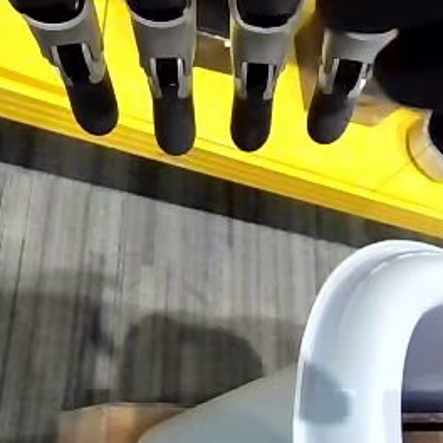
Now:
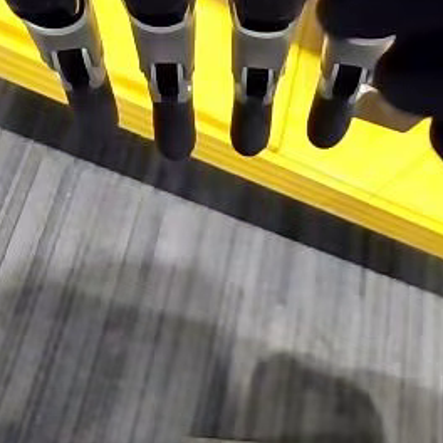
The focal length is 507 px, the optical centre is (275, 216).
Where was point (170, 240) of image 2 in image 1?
[14, 215]
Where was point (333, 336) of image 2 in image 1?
[205, 289]
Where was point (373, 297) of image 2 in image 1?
[242, 246]
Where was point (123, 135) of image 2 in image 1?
out of view
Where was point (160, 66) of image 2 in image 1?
on the gripper
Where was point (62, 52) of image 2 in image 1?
on the gripper
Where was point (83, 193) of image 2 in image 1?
out of view
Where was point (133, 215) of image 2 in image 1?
out of view
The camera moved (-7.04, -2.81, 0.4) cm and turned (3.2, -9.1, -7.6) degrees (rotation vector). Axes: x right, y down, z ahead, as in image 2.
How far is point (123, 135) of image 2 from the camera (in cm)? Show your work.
In image 1: out of view, so can't triangulate
Estimated depth ~ 61.0 cm
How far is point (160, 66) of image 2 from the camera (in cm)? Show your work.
In image 1: it moves with the camera, so can't triangulate
Estimated depth ~ 14.8 cm
